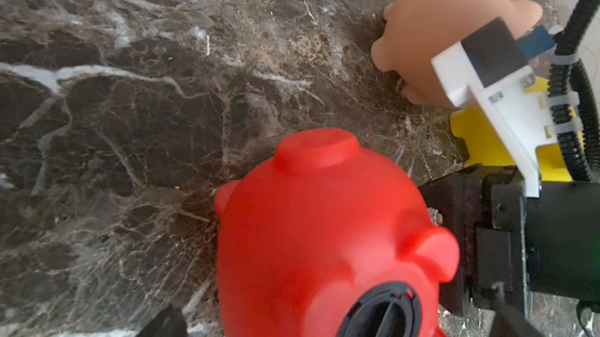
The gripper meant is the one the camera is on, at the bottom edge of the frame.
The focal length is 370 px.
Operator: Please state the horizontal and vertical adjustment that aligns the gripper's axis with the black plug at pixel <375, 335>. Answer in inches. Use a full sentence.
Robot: Aligning the claw with the black plug at pixel <375, 335> in the gripper frame takes 0.6in right and 1.3in down.
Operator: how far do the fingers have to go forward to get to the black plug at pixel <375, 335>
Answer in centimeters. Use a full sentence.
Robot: The remaining forward travel before the fingers are even with the black plug at pixel <375, 335> is 2.1cm.
